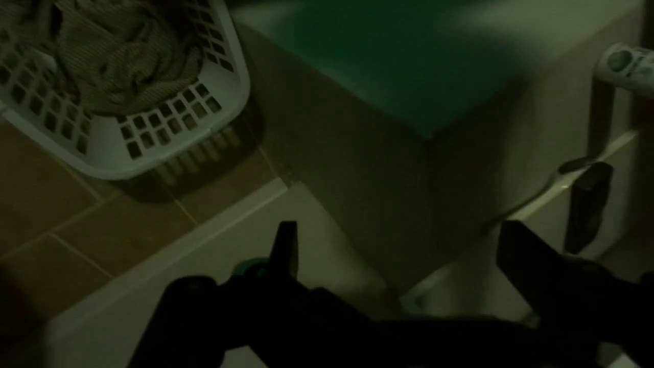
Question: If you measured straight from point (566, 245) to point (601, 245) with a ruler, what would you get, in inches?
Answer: 5.2 in

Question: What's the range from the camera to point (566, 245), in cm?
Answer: 60.0 cm

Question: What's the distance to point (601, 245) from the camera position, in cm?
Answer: 67.4 cm

